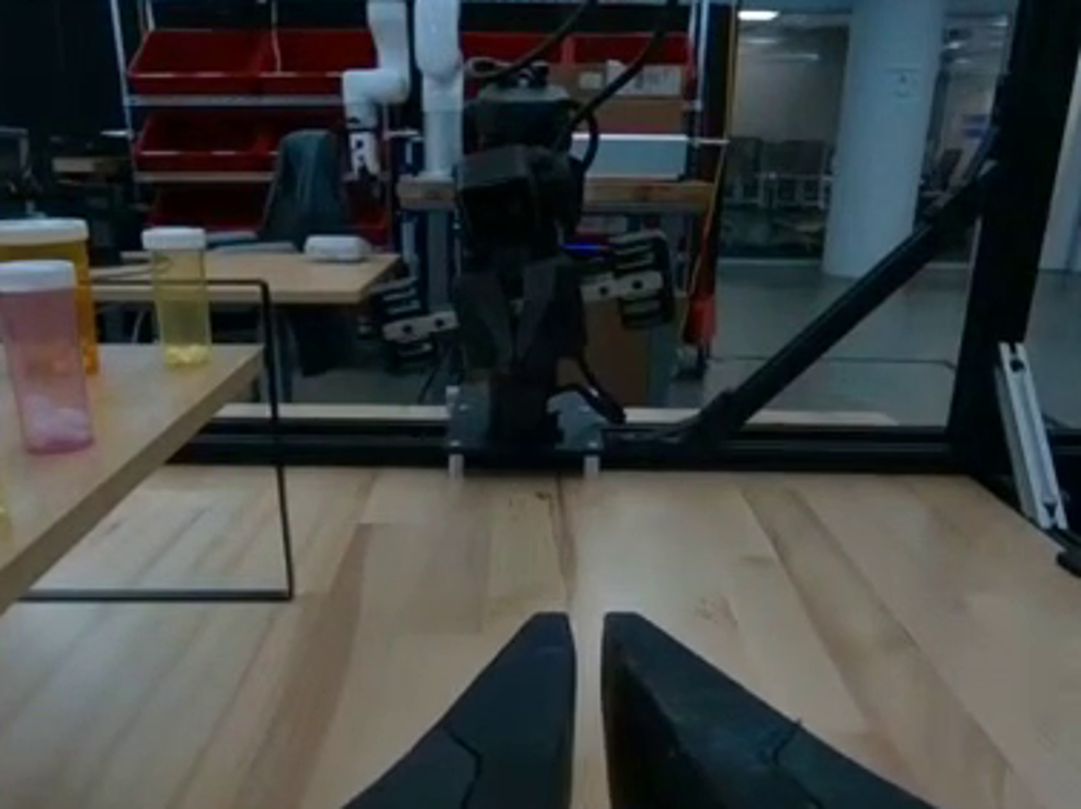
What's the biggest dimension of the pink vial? 6.4cm
